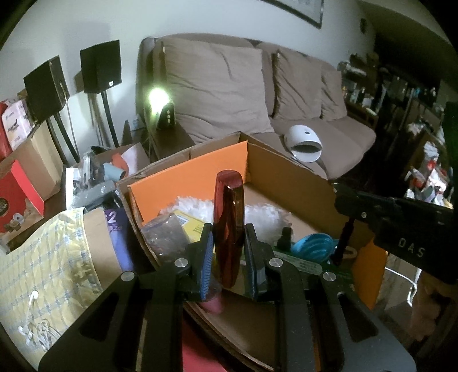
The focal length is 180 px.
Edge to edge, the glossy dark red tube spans 2 centimeters.
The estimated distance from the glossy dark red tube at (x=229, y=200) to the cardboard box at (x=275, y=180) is 25 centimeters.
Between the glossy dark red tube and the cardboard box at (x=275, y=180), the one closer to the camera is the glossy dark red tube.
